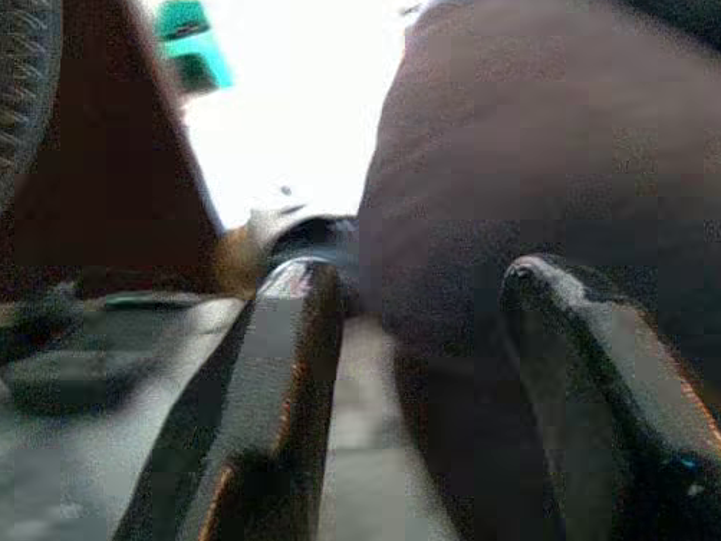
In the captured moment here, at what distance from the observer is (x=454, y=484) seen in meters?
0.367

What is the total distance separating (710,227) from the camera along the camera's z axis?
0.731ft

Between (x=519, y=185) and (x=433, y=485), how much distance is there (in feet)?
0.748

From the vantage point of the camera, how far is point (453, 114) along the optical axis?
0.295 meters

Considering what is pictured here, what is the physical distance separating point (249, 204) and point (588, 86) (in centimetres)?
78.9

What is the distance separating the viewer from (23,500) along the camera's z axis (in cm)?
36.8

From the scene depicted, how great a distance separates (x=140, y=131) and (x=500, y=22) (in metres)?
0.755

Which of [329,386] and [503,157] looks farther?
[503,157]

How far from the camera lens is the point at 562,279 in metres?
0.082

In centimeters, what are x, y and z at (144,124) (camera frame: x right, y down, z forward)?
(-36.5, -24.9, 98.2)

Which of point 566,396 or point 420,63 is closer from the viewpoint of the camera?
point 566,396

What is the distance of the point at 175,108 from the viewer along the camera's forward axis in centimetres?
96.2

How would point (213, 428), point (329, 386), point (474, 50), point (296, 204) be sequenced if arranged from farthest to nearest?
1. point (296, 204)
2. point (474, 50)
3. point (329, 386)
4. point (213, 428)

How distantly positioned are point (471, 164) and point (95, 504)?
0.995 ft

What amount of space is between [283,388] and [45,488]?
0.381 meters

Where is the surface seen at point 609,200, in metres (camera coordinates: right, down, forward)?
(0.101, -0.029, 0.230)

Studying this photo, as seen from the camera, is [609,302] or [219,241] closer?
[609,302]

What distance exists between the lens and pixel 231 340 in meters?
0.072

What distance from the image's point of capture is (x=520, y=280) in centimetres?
9.7

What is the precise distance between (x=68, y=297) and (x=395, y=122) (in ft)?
1.378

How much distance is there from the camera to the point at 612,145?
0.800 feet

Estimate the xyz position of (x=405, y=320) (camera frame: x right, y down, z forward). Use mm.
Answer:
(20, 21, 254)

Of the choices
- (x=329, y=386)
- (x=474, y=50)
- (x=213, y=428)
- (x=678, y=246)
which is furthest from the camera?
(x=474, y=50)
